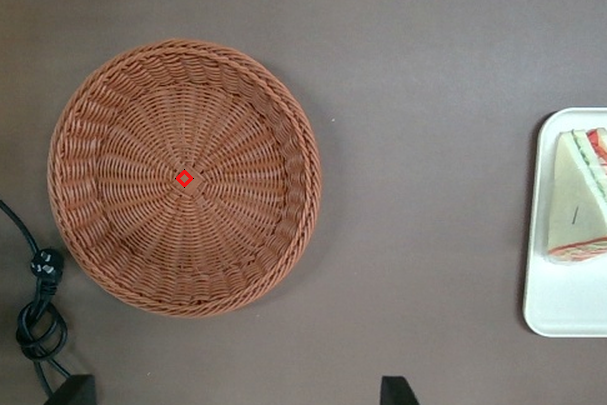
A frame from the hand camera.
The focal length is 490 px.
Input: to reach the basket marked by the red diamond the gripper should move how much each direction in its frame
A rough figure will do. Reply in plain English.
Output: 92 millimetres left, 45 millimetres up and 401 millimetres forward, relative to the hand.
